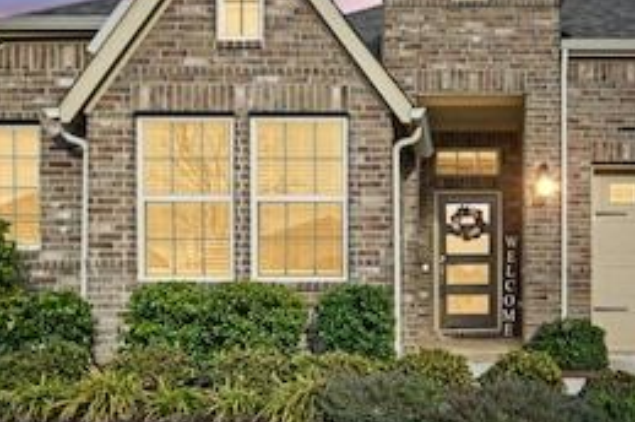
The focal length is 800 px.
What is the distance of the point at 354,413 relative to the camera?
261 inches

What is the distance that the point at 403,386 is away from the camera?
695cm

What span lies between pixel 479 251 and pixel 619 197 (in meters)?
2.99

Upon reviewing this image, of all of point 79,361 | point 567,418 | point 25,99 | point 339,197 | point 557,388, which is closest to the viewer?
point 567,418

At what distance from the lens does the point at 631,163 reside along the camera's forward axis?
11.5 m

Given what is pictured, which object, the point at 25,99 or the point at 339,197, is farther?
the point at 25,99

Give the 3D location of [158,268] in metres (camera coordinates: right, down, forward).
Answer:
(-1.98, 0.76, 10.98)

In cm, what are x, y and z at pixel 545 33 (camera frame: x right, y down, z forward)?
(342, -268, 1182)

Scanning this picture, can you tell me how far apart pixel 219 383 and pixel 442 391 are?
2.35 meters

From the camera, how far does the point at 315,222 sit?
10.6 metres

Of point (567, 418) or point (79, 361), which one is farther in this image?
point (79, 361)

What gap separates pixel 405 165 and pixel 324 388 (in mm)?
6031

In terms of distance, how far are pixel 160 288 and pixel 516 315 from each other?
250 inches

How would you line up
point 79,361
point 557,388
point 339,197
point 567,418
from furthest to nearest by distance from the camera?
point 339,197, point 79,361, point 557,388, point 567,418

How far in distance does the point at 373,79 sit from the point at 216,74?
2065 mm

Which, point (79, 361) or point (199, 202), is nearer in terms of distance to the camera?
point (79, 361)

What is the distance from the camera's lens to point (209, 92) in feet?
36.0

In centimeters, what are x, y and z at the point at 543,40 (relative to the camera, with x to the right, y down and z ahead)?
(338, -257, 1183)

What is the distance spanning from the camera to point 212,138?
11.1 m

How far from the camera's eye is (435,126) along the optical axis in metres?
14.0

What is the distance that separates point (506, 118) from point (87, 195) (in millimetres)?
6576

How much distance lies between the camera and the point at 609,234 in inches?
462

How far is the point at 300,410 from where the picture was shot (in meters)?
6.99
